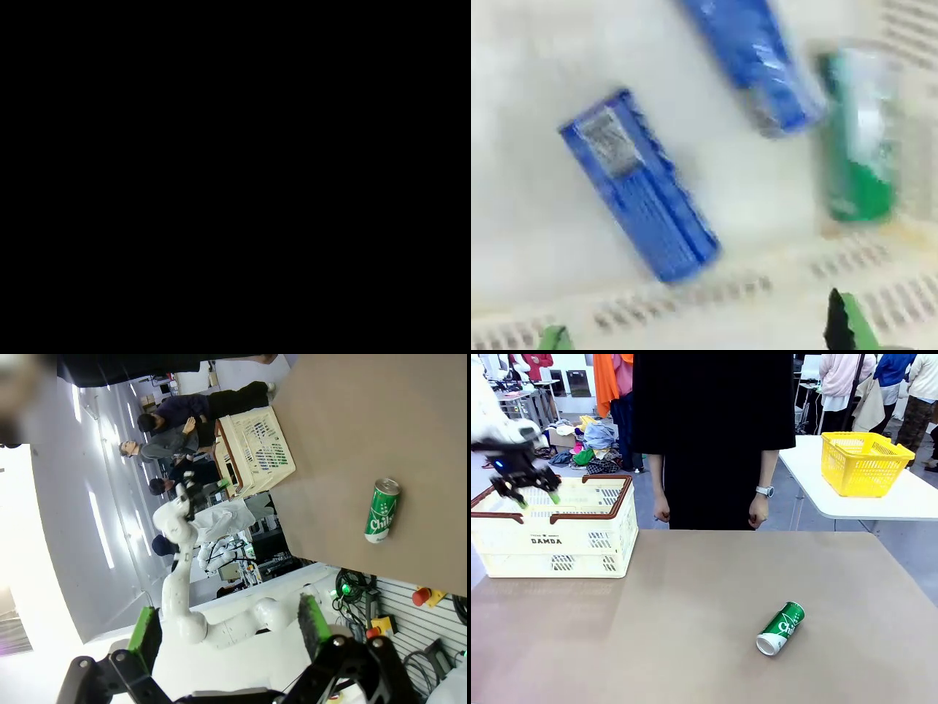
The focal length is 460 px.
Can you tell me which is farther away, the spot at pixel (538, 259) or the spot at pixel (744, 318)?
spot at pixel (538, 259)
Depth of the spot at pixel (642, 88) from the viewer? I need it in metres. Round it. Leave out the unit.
0.31
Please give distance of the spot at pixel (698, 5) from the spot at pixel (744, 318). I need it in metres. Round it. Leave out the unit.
0.19
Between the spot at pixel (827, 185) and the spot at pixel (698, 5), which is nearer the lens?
spot at pixel (698, 5)
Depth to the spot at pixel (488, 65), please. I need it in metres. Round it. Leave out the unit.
0.28
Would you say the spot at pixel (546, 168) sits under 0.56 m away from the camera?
Yes.
